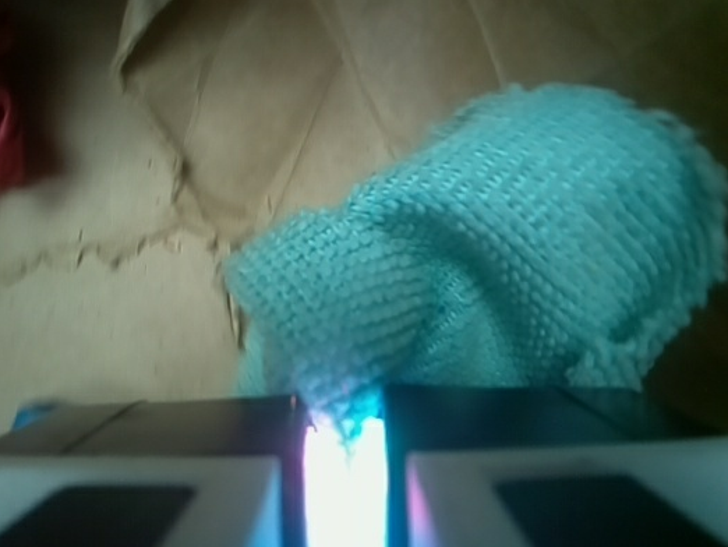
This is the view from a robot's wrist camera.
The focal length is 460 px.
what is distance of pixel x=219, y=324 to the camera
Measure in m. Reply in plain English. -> Pixel x=219, y=324 is at a depth of 0.118 meters.
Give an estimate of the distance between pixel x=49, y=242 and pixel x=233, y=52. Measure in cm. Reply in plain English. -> The Euclidean distance from pixel x=49, y=242 to pixel x=233, y=52 measures 7.1 centimeters.
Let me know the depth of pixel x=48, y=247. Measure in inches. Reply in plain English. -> From where the picture was taken, pixel x=48, y=247 is about 4.4 inches away.
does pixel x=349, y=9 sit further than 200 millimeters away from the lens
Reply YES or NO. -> NO.
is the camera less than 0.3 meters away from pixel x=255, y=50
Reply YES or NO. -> YES.
